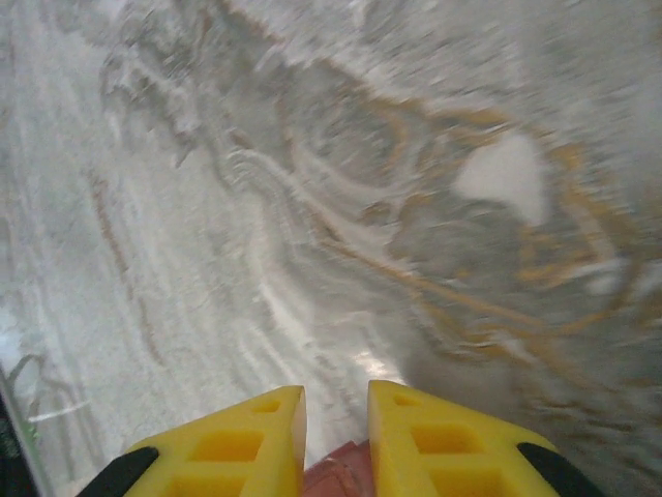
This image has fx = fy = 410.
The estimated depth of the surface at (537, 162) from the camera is 8.5 cm.
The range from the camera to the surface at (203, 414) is 16.3 cm.
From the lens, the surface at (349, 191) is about 11.6 cm away.
